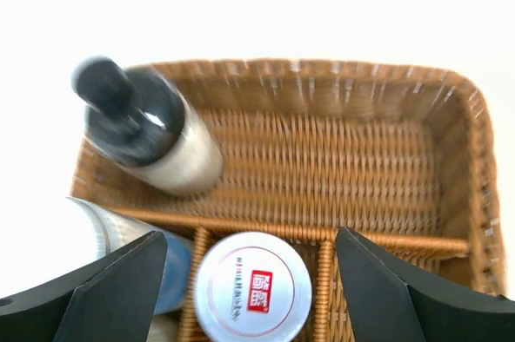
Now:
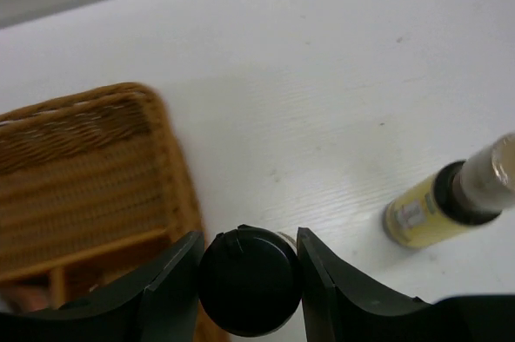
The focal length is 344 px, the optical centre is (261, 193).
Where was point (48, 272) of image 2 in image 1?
[317, 242]
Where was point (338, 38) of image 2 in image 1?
out of view
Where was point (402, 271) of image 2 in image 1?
out of view
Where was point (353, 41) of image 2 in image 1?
out of view
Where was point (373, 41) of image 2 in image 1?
out of view
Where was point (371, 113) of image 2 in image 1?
out of view
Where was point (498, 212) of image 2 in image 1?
out of view
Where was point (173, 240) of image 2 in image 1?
[473, 260]
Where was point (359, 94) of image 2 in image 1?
out of view
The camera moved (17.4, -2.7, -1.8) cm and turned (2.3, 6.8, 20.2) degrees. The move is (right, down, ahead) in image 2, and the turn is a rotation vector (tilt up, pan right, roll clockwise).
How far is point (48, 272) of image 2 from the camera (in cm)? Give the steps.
In image 1: (317, 242)
Lens distortion: small
With the camera's turn undone = (317, 242) rotated by (-2.3, -6.8, -20.2) degrees = (292, 240)
Disparity in x = 292 − 48 = 244 px
Pixels from centre = 292 − 261 = 31 px
Depth = (focal length × move right − pixels from centre × move ahead) ÷ disparity = (344 × 17.4 − 31 × (-1.8)) ÷ 244 = (5985.6 − (-55.8)) ÷ 244 = 6041.4 ÷ 244 = 24.8 cm
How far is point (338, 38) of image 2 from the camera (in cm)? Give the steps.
In image 1: out of view, so can't triangulate
Depth by eye ≈ 33.8 cm
